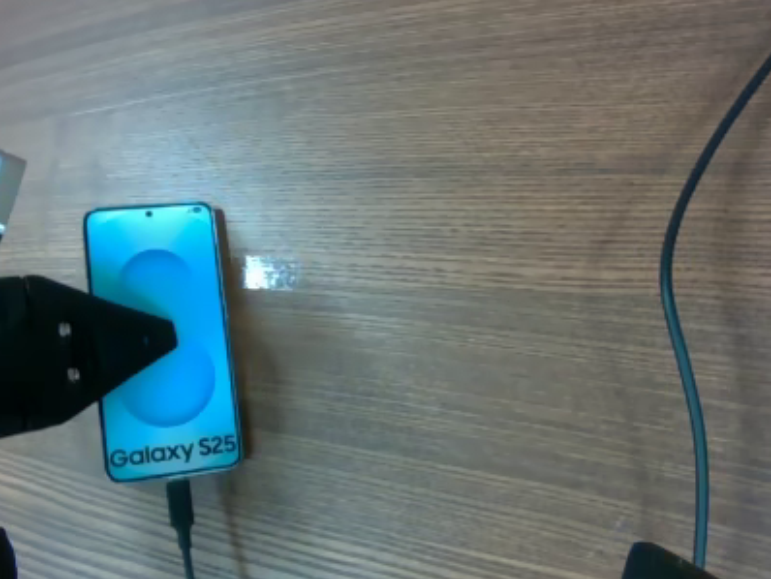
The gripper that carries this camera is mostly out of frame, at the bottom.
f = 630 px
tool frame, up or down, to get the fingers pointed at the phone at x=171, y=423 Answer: down
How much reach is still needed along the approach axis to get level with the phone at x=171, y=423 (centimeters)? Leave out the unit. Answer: 19.7
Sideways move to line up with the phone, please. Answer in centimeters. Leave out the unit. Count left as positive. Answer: 7.4
